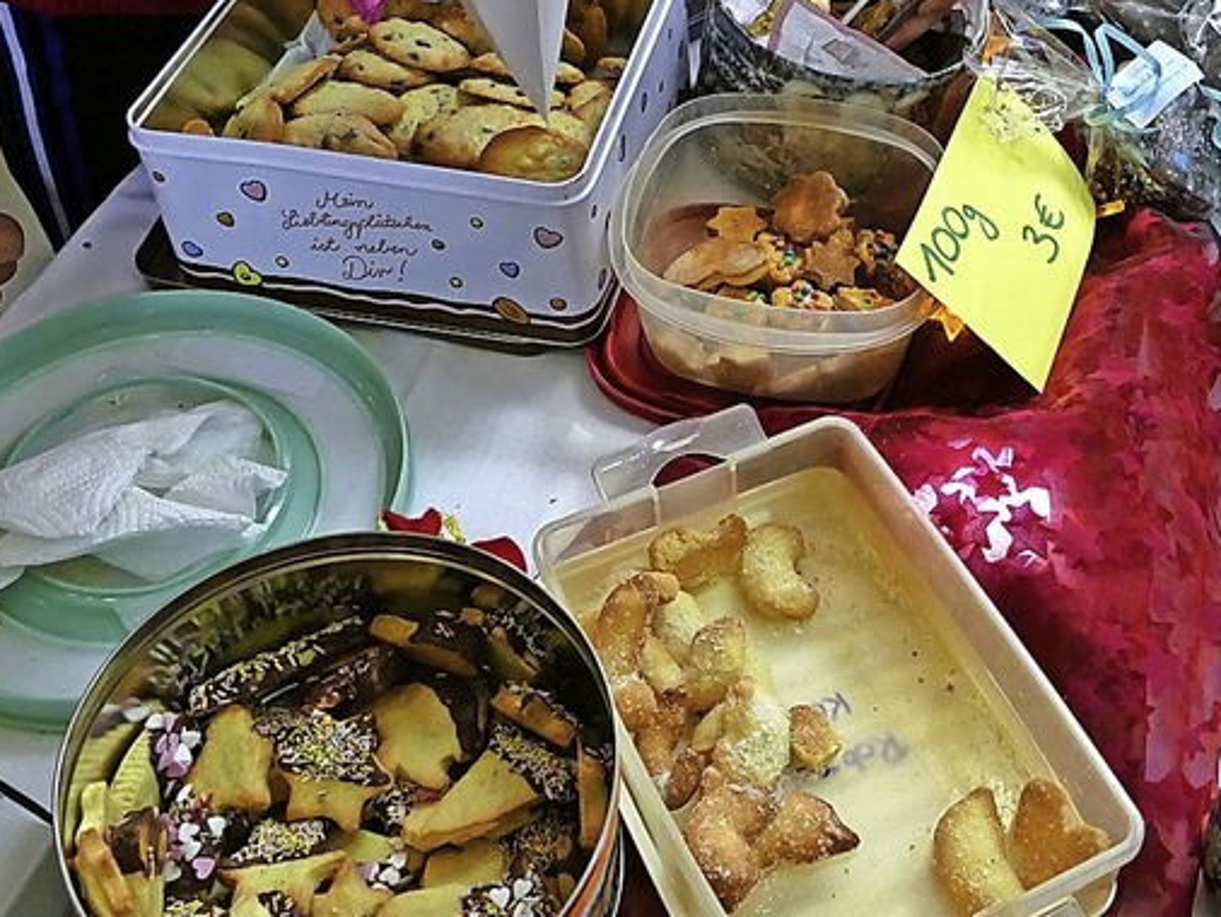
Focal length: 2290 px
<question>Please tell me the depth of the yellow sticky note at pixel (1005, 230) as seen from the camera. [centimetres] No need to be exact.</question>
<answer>Around 90 centimetres</answer>
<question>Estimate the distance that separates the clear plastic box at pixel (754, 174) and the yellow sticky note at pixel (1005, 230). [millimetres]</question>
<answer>Around 115 millimetres</answer>
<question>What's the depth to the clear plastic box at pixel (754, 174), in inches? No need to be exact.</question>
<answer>Around 38 inches</answer>
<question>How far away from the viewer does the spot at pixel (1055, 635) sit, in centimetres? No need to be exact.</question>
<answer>Around 79 centimetres</answer>
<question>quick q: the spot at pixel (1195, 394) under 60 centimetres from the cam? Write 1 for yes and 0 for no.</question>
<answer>0</answer>
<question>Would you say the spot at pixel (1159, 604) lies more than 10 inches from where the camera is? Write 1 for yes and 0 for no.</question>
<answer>1</answer>
